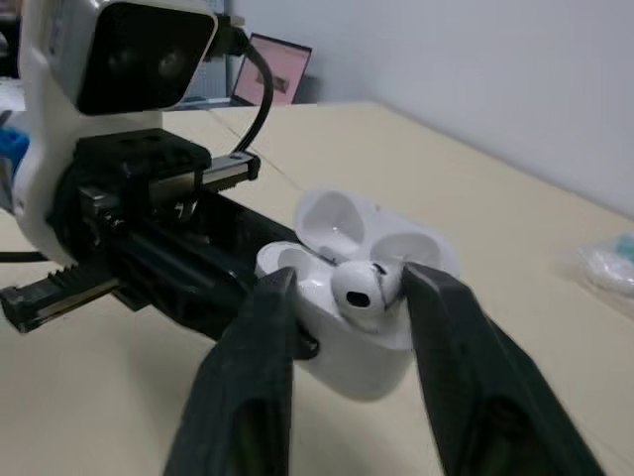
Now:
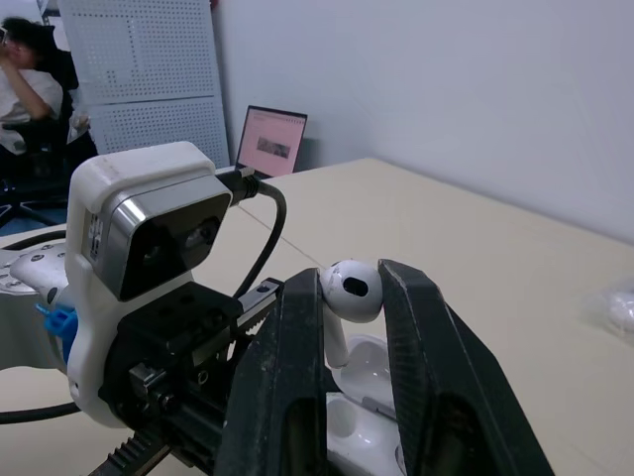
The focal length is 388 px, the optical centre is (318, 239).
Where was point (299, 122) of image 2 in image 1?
[302, 55]
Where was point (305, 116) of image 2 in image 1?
[309, 50]
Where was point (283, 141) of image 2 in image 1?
[283, 74]
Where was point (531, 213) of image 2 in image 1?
[525, 172]
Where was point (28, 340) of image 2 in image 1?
out of view
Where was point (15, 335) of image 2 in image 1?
out of view
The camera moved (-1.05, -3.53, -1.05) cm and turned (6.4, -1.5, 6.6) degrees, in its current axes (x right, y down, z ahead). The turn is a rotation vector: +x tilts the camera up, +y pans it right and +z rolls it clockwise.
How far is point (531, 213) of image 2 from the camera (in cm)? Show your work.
Match in image 1: (525, 172)
Lens distortion: small
Without the rotation = (525, 172) rotated by (-6.4, 1.5, -6.6) degrees = (528, 191)
Parallax in y = 191 - 213 = -22 px
Pixels from centre = 191 - 239 = -48 px
Depth = (focal length * move down - pixels from centre * move ahead) / parallax = (388 * (-3.53) - (-48) * (-1.05)) / (-22) = (-1369.64 - 50.4) / (-22) = -1420.04 / (-22) = 64.5 cm
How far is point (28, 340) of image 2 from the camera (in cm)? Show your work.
Match in image 1: out of view, so can't triangulate
Depth: about 18.7 cm
